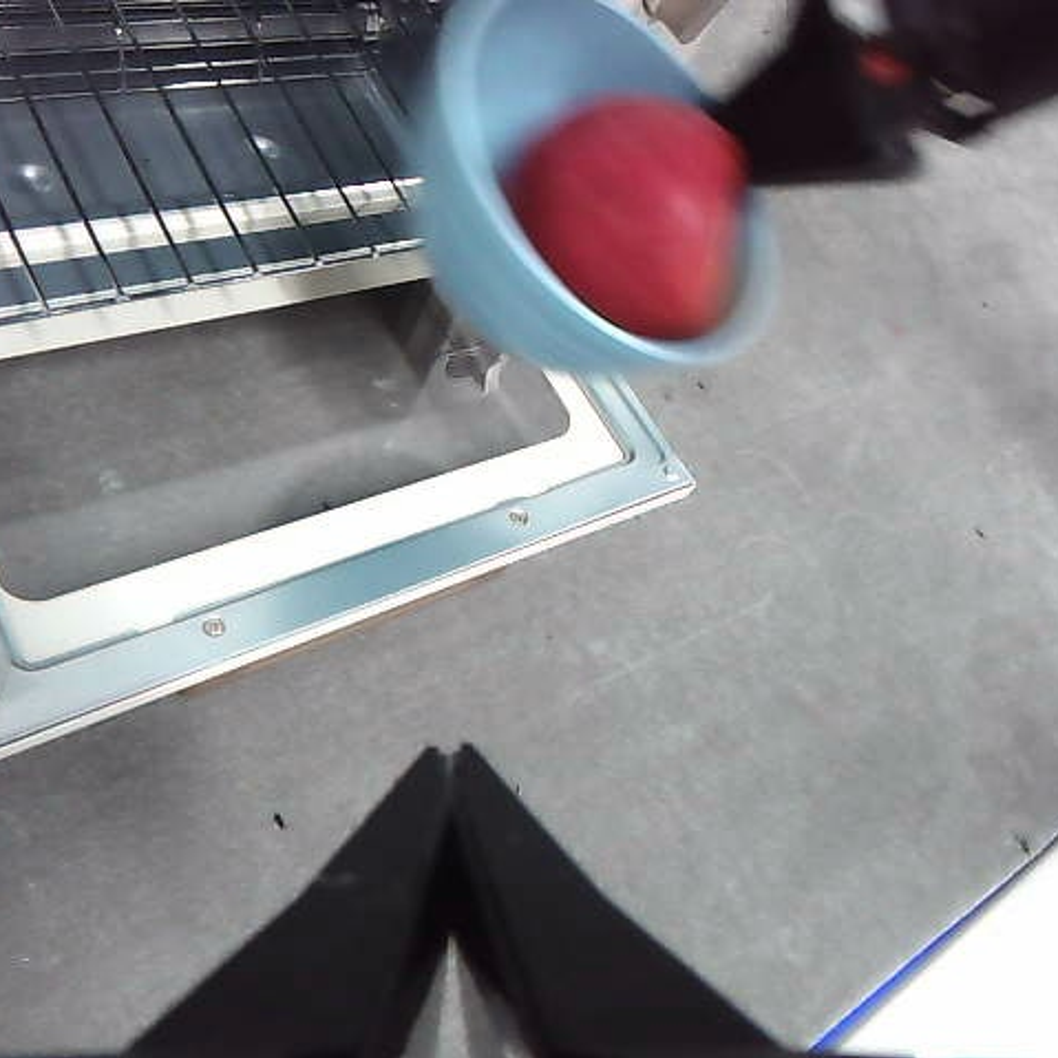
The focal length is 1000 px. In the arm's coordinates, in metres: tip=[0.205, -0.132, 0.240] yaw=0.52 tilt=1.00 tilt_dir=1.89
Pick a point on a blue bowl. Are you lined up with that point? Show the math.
Blue bowl: at (515, 65)
Where the gripper would land if lowered vertically: (235, 1050)
Offset right in the picture ≈ 0.030 m
Offset up in the picture ≈ 0.234 m
Picture right, in the arm's axes = (cos(yaw), sin(yaw)) = (cos(0.52), sin(0.52)) = (0.868, 0.497)
Picture up, in the arm's axes = (-sin(yaw), cos(yaw)) = (-0.497, 0.868)
Move = offset right × picture right + offset up × picture up = 0.030 × (0.868, 0.497) + 0.234 × (-0.497, 0.868) = (-0.090, 0.218) m
Target = tip + move = (0.205, -0.132) + (-0.090, 0.218) = (0.115, 0.086) m
Length of the move = √((-0.090)² + 0.218²) = 0.236 m
Lined up (within 0.02 m)? 0.236 ≥ 0.02, so no
